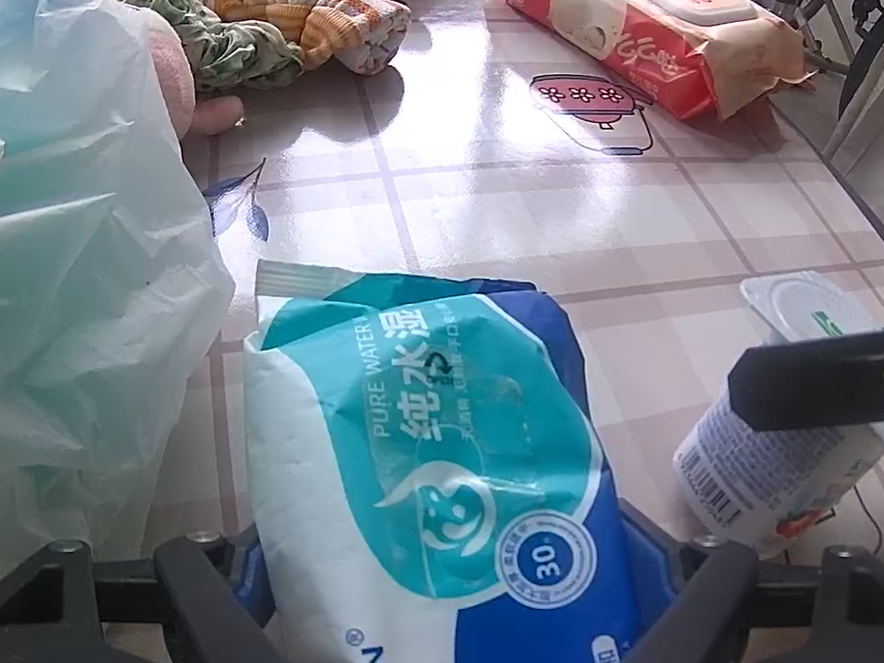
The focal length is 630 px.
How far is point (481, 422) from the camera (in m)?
0.126
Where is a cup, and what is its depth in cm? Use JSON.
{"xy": [769, 462], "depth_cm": 13.9}
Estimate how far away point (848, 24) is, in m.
0.929
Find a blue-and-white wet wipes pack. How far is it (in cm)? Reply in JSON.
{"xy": [442, 470], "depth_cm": 11.8}
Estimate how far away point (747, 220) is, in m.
0.267
